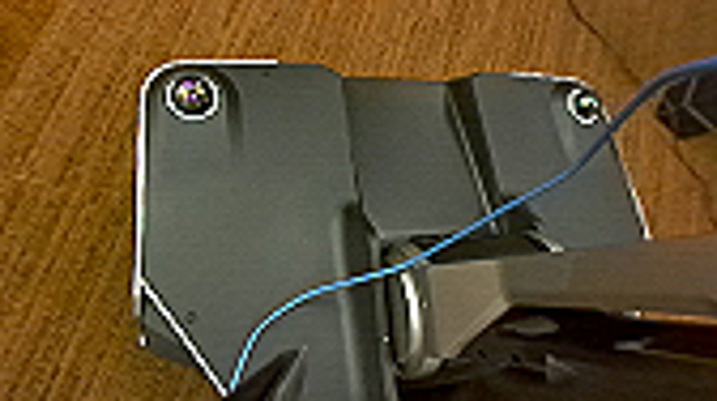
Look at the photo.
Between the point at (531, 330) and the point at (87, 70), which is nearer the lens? The point at (531, 330).
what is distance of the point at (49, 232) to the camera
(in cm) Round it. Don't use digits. Sixty-one centimetres.
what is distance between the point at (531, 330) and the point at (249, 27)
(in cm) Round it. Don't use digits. Seventy-three centimetres.
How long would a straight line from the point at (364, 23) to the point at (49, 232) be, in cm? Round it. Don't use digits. Seventy centimetres.
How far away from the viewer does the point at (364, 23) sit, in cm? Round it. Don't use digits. Eighty-four centimetres.
